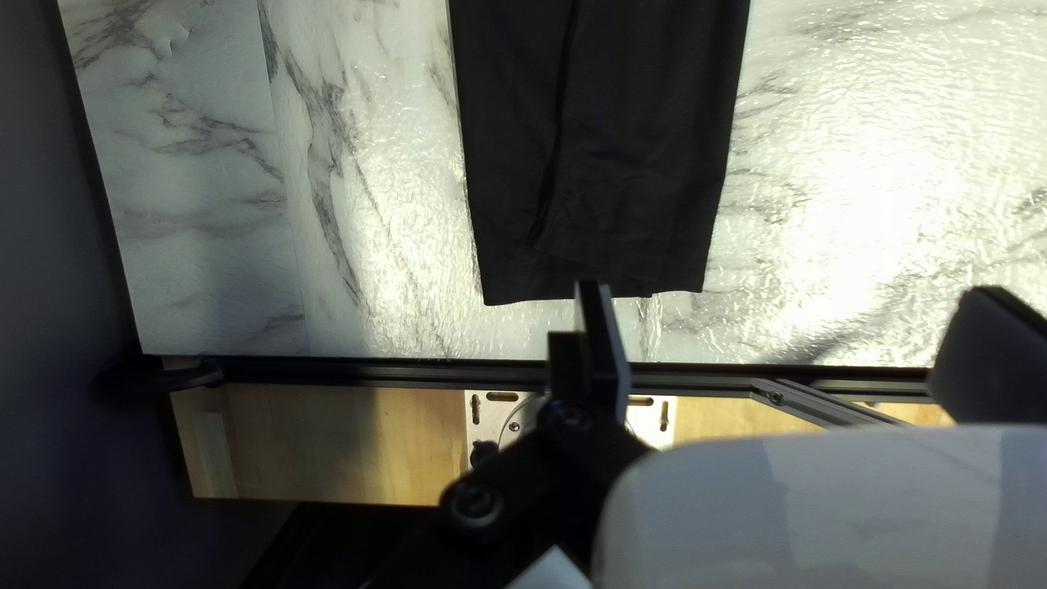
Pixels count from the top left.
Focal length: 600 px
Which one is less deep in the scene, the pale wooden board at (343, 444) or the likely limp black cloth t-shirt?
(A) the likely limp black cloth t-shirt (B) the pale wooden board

(A) the likely limp black cloth t-shirt

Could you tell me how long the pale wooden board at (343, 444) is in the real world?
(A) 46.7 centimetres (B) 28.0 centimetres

(B) 28.0 centimetres

